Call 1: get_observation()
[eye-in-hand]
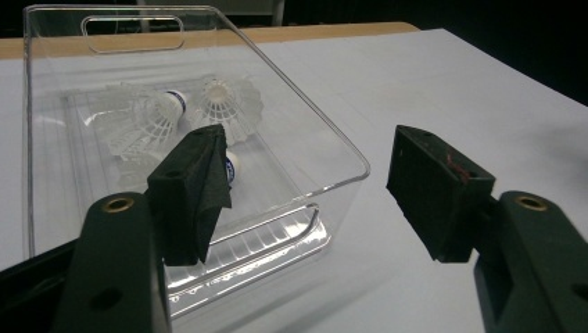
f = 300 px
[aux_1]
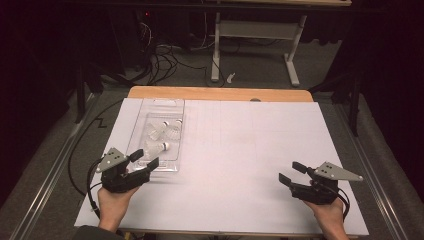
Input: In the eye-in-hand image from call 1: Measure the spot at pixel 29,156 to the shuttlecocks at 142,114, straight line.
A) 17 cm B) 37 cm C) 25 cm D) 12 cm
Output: D
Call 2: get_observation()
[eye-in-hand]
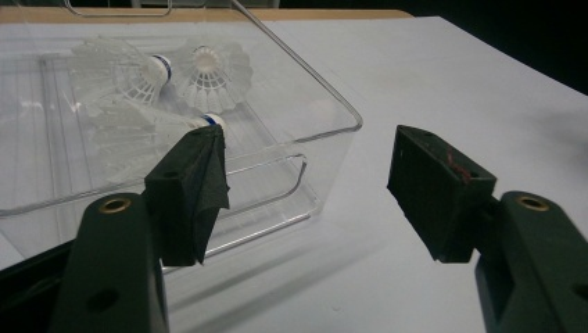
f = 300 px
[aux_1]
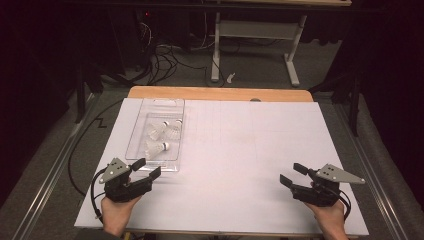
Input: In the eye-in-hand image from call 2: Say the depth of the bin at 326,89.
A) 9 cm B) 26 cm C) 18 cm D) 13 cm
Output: C
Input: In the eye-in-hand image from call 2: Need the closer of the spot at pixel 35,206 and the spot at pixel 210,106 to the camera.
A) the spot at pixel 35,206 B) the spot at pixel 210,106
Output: A
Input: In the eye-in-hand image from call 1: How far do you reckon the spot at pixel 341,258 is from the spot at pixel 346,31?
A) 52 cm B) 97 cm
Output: A
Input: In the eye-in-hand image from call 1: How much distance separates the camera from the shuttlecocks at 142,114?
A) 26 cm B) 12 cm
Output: A
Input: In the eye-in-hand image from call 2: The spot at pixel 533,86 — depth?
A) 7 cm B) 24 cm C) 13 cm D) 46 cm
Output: D
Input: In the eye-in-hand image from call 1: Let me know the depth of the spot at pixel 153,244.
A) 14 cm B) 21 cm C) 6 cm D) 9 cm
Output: C
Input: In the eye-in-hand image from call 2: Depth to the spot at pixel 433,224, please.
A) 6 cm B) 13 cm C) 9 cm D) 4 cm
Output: C
